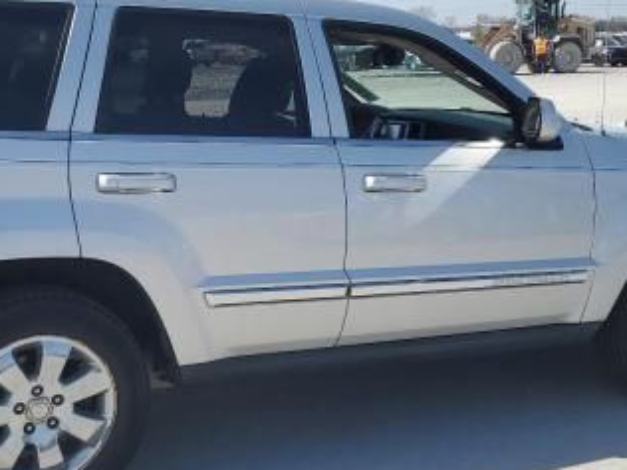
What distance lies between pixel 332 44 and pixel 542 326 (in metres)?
1.57

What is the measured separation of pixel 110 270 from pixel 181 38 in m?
0.92

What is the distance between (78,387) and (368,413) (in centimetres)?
162

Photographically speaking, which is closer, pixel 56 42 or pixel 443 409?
pixel 56 42

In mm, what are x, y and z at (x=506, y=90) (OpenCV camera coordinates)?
(828, -623, 4548)

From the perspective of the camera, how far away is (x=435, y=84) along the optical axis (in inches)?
214

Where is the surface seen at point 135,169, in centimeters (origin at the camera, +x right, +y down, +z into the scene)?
(-63, -23, 364)

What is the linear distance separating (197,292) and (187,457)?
0.86 meters

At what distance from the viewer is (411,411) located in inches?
192

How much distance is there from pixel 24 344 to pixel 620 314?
2788mm

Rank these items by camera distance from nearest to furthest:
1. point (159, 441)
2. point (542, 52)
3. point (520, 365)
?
point (159, 441)
point (520, 365)
point (542, 52)

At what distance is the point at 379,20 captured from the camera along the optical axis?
4.38 metres

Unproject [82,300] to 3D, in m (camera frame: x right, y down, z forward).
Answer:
(-0.82, 0.23, 3.65)

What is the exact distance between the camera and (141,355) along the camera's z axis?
380 cm

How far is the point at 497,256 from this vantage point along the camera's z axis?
4.44 meters

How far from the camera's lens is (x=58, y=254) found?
3.52 meters

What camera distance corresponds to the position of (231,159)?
12.6 ft

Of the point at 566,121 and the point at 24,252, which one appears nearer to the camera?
the point at 24,252

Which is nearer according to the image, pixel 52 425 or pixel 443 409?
pixel 52 425

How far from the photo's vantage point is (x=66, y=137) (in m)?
3.59

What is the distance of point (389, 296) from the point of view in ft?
13.8

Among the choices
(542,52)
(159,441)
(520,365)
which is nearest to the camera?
(159,441)

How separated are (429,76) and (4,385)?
2.62 metres
